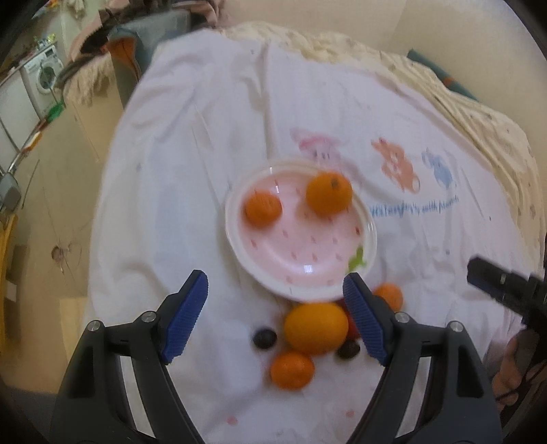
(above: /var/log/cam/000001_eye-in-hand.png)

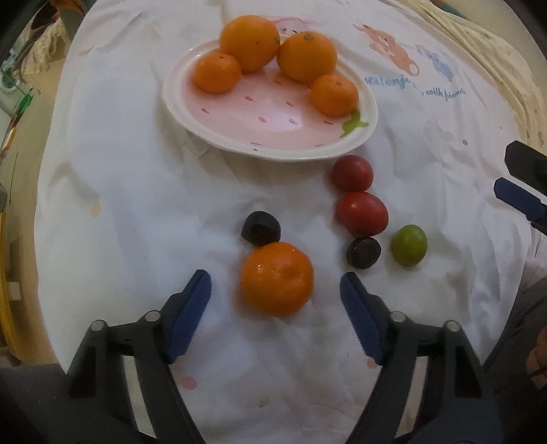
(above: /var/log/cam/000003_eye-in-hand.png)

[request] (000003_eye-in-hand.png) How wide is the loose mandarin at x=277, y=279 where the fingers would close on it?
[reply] 41mm, roughly.
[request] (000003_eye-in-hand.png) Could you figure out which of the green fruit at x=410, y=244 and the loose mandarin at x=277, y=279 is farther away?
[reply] The green fruit, I'd say.
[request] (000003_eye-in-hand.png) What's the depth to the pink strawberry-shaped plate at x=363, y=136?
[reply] It's about 148mm away.
